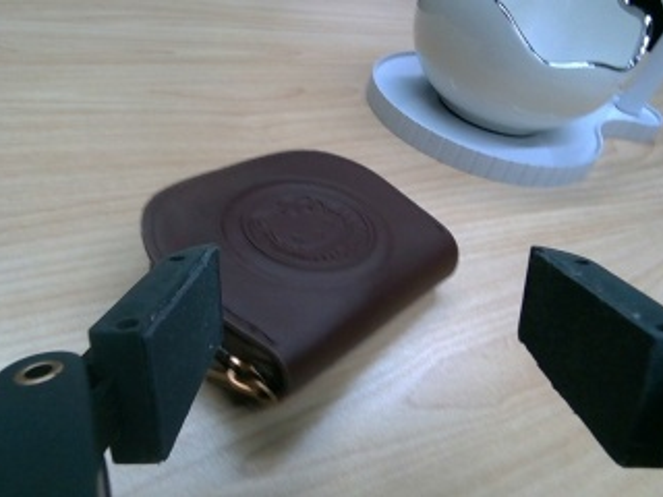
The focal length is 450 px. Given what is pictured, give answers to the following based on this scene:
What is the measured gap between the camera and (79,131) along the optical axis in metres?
0.23

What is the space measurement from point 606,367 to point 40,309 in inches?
6.41

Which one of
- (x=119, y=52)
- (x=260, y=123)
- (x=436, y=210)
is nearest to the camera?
(x=436, y=210)

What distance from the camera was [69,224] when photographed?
18.0 cm

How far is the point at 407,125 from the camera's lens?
11.02 inches

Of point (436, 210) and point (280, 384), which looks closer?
point (280, 384)

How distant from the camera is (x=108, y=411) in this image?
0.06 metres

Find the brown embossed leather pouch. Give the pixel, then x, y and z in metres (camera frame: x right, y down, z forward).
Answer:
(305, 266), at (-0.009, 0.006, 0.149)

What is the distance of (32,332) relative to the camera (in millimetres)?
144

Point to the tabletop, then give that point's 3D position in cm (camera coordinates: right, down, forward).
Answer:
(46, 125), at (-14.3, -6.2, 22.4)

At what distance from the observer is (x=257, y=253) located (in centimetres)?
14.8

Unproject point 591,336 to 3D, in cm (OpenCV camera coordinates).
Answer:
(4.6, 1.6, 7.9)

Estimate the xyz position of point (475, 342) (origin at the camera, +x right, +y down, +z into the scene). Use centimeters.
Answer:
(5.7, 3.7, 17.8)

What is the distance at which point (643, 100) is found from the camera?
359 millimetres

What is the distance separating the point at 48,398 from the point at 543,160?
284 millimetres

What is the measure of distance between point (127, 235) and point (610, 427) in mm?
172

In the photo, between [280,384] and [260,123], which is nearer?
[280,384]

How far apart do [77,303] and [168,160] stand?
0.305 feet

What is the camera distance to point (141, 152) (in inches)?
8.79
